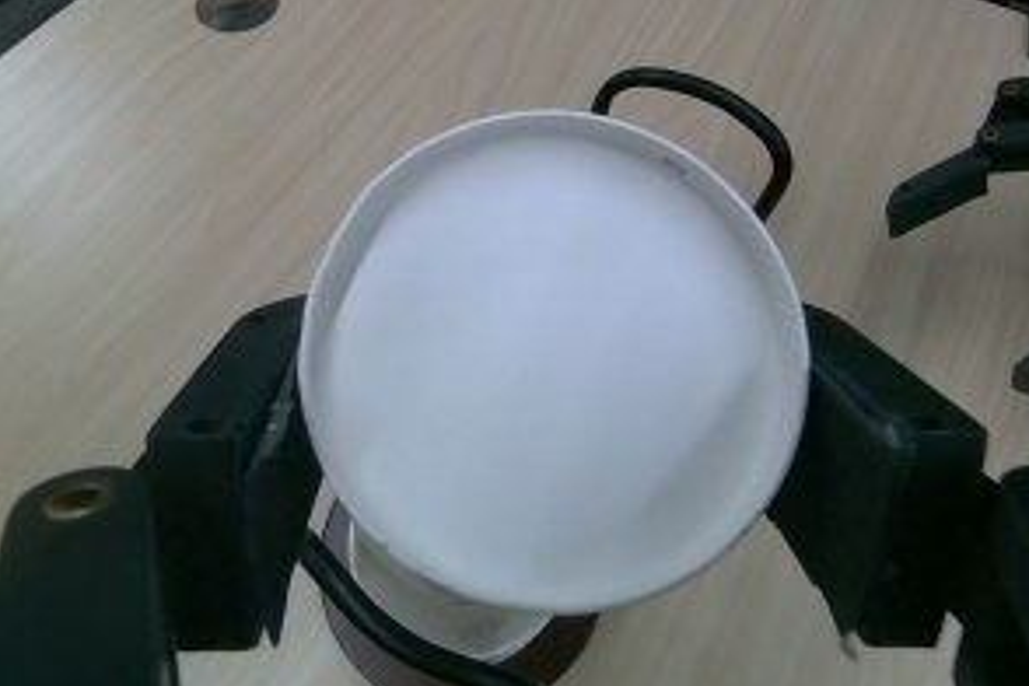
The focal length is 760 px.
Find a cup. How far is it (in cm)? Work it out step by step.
Location: (558, 355)
Opposite edges: (314, 429), (795, 292)
Size in the image = √((795 − 314)² + (429 − 292)²) = 500 px
Real size ≈ 5.3 cm
Distance from the camera = focal length × real size / size in the image = 760 × 5.3 / 500 = 8.1 cm
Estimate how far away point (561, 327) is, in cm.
8.0
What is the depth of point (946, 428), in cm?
6.8
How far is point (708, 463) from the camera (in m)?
0.08
